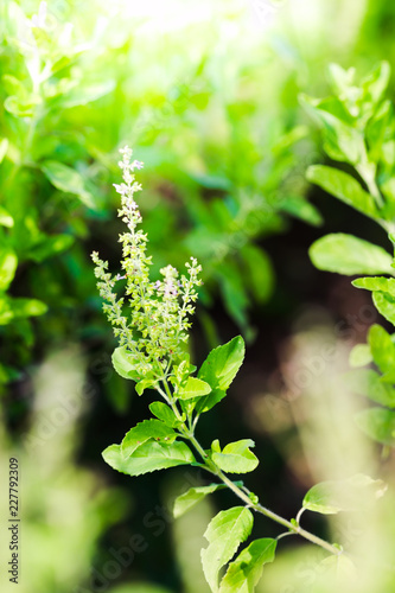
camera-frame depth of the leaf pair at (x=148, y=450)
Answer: Approx. 0.352 metres
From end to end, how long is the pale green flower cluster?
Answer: Approx. 0.088 metres
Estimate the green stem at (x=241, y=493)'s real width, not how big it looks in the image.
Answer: Approx. 0.003 metres
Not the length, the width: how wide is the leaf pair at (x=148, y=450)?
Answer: Approx. 0.021 metres
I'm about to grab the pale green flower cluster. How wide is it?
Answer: Approx. 0.039 metres
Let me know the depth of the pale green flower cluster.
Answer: Approx. 0.337 metres
